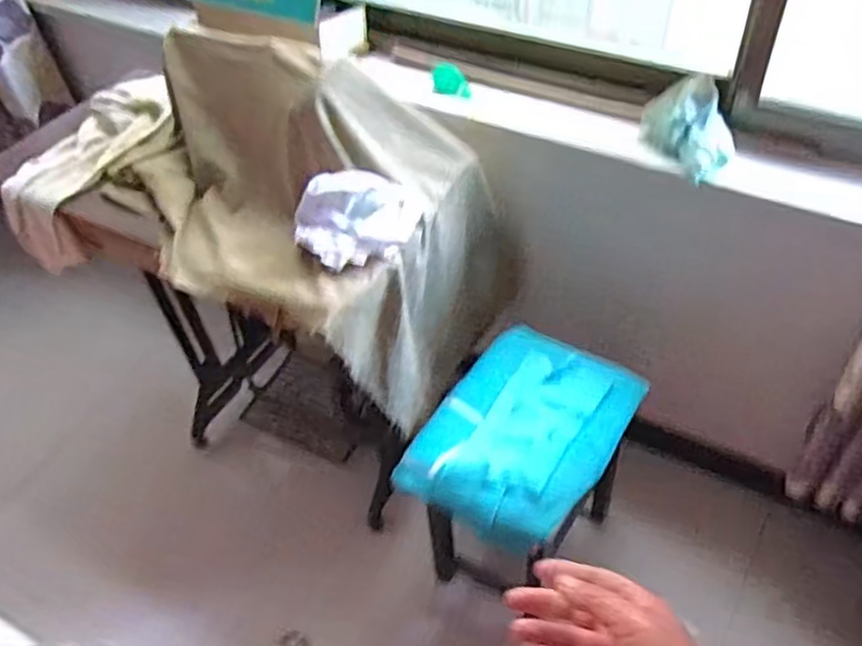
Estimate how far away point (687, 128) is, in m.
1.12
